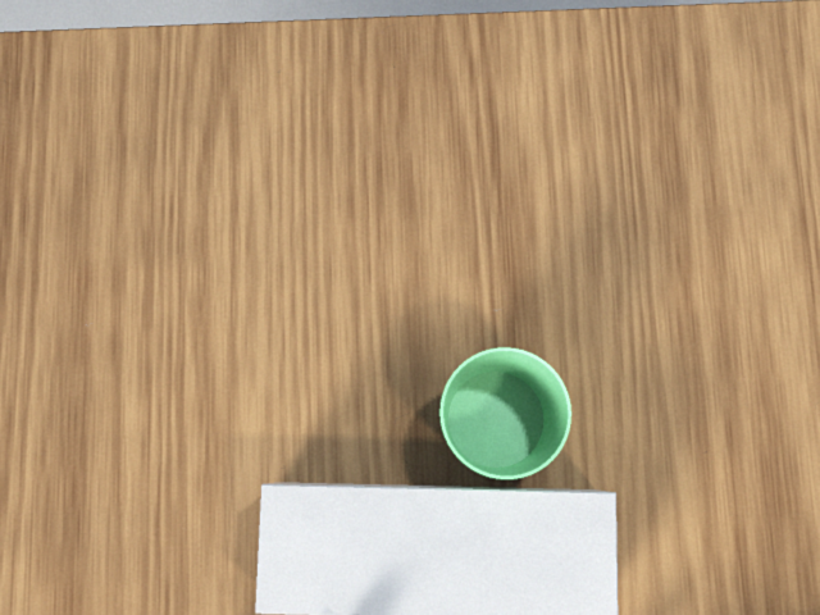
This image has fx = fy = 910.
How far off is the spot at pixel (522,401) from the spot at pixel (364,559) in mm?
138

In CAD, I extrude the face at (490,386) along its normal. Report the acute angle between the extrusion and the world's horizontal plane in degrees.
90

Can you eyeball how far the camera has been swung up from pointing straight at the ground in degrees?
10

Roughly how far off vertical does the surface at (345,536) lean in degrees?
90

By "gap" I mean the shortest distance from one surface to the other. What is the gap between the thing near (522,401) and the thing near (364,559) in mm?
7

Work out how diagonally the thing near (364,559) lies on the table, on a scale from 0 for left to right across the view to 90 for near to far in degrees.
1

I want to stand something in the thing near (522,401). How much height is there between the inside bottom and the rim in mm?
68

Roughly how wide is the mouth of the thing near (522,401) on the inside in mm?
66

